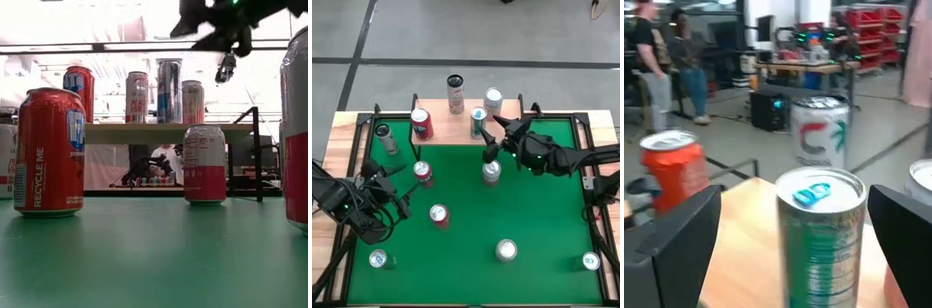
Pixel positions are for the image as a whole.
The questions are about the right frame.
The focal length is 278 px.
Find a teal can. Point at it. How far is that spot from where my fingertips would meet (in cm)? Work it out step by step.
Where the fingertips would meet: pixel (801, 198), depth ~ 10.9 cm
Teal can: pixel (821, 233), depth ~ 14.9 cm
Forward = object depth - fingertip depth = 14.9 - 10.9 = 4.0 cm
Right of the fingertips ~ 1.4 cm
Down from the fingertips ~ 2.6 cm
Distance = sqrt(forward**2 + right**2 + down**2) = sqrt(4.0**2 + 1.4**2 + 2.6**2) = 5.0 cm
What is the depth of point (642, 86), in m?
3.26
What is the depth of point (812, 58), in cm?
335.9
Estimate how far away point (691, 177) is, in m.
0.28
